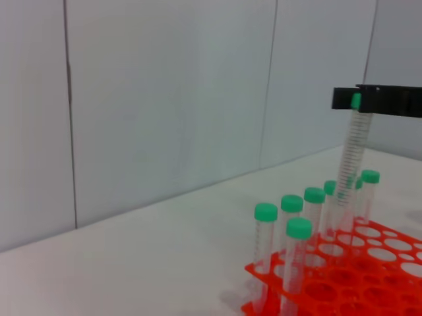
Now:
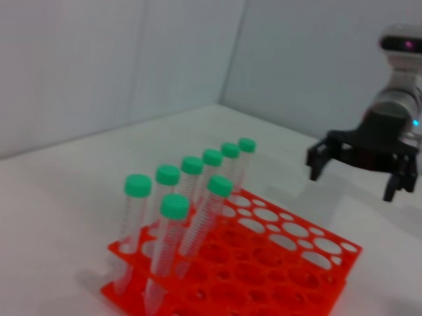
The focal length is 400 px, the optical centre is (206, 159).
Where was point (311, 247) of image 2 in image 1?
out of view
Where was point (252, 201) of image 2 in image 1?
[382, 232]
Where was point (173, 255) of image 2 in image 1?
[302, 275]
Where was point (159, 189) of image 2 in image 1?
[285, 216]
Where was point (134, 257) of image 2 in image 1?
[267, 277]
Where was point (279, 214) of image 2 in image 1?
[413, 244]
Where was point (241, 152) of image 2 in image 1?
[363, 182]
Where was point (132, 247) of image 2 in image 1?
[265, 269]
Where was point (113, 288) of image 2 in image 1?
[252, 307]
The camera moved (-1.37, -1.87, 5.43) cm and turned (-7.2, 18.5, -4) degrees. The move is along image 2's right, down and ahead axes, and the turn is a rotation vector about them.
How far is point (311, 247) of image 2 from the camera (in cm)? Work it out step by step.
In image 1: out of view, so can't triangulate
Depth by eye ≈ 43.0 cm
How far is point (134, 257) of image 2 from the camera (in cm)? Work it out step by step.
In image 1: (267, 277)
Lens distortion: small
Corrected for the turn = (267, 277) rotated by (7.2, -18.5, 4) degrees = (130, 224)
Disparity in y = 224 − 257 = -33 px
Pixels from centre = 224 − 159 = 65 px
Depth = (focal length × move down − pixels from centre × move ahead) ÷ disparity = (400 × (-1.87) − 65 × 5.43) ÷ (-33) = (-748 − 352.95) ÷ (-33) = -1100.95 ÷ (-33) = 33.4 cm
